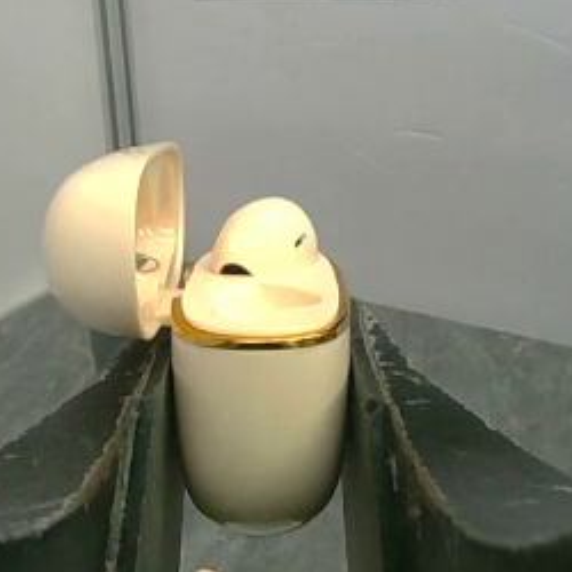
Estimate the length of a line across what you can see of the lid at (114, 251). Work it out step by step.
Physical size ~ 2.4 cm
Edge pixels: (114, 152), (114, 335)
Apparent size = 335 - 152 = 183 px
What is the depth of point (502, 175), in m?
0.83
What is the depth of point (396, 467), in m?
0.09
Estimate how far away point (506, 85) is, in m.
0.80
